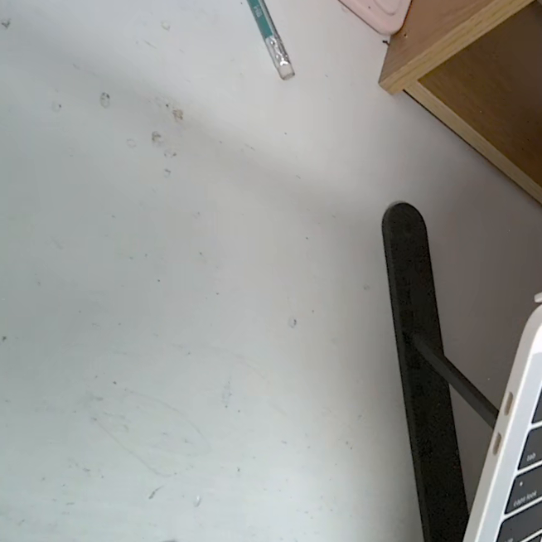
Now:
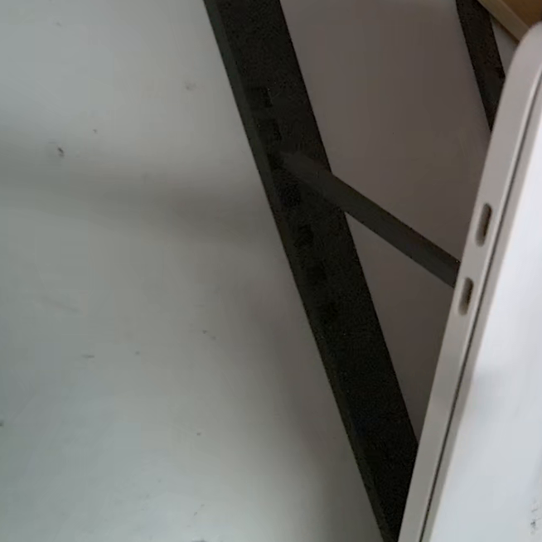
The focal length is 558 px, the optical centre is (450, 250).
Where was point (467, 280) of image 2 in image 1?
[498, 434]
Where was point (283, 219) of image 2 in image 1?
[406, 377]
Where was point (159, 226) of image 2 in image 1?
[334, 370]
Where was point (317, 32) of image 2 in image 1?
[449, 255]
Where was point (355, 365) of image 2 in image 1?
[438, 492]
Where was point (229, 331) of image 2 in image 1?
[361, 446]
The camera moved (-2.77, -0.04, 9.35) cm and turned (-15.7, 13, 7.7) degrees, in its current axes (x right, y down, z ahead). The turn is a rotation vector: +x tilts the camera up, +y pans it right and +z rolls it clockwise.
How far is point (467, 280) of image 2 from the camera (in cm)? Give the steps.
Same point in image 1: (498, 434)
Lens distortion: small, but non-square pixels can throw off triangulation
Depth ≈ 11.0 cm
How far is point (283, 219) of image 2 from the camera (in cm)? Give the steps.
Same point in image 1: (406, 377)
Lens distortion: small, but non-square pixels can throw off triangulation
Depth ≈ 19.4 cm
